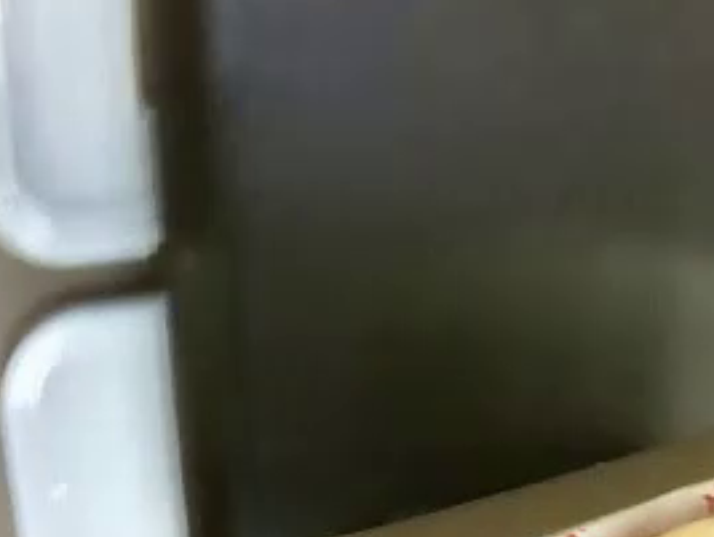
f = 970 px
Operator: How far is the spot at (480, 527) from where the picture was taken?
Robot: 15.8 cm
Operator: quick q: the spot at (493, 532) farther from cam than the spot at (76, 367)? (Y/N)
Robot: N
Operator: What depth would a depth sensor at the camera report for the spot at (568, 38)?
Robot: 32.7 cm
